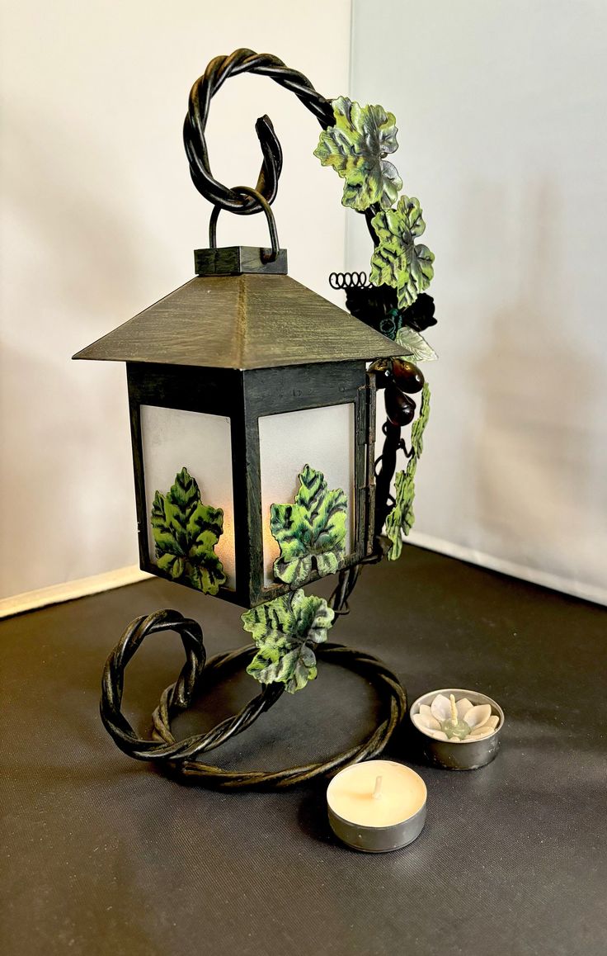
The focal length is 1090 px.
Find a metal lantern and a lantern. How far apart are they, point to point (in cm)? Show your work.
Metal lantern: at (275, 434), depth ≈ 41.1 cm
Lantern: at (249, 428), depth ≈ 39.7 cm
Gap across the image ≈ 0.9 cm
Depth gap = 41.1 - 39.7 = 1.4 cm
Straight-line distance = √(gap across the image² + depth gap²) = √(0.9² + 1.4²) = 1.7 cm
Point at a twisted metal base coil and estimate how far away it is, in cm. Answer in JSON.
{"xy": [237, 721], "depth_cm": 45.4}
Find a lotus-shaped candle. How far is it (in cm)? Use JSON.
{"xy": [457, 727], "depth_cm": 45.9}
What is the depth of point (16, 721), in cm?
49.0
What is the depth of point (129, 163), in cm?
61.7
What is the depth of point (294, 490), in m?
0.423
